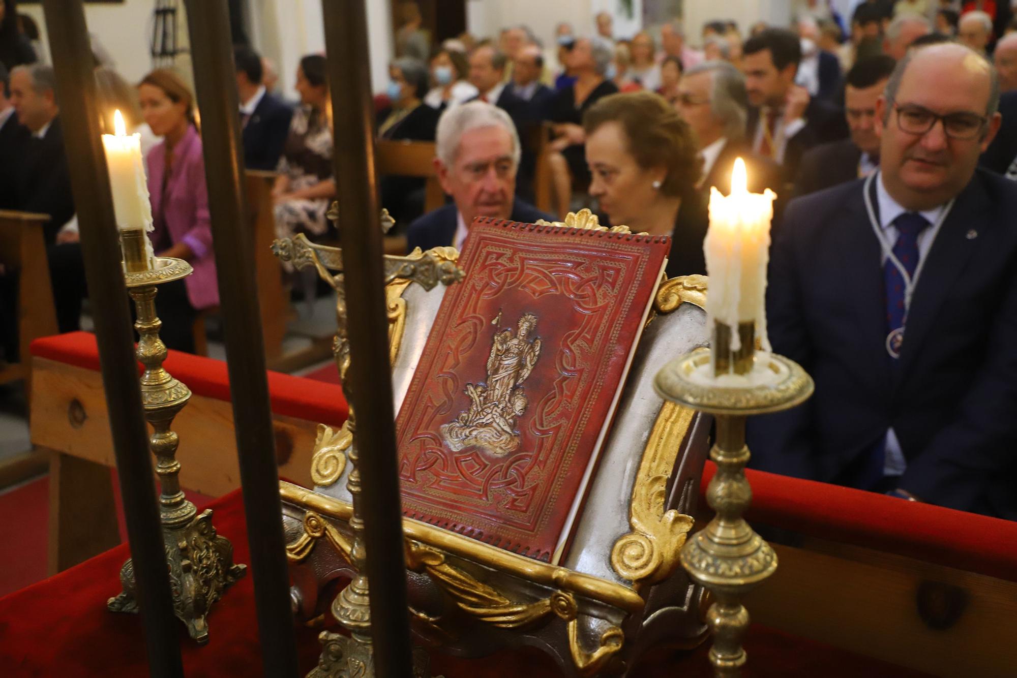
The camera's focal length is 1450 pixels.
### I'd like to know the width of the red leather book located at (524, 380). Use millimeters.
177

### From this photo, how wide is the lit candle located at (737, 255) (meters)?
0.044

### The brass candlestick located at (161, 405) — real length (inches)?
15.4

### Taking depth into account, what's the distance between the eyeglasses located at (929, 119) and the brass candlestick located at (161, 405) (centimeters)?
118.7

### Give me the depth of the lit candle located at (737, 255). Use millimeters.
997

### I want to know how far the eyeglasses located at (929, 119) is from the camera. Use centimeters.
201.2

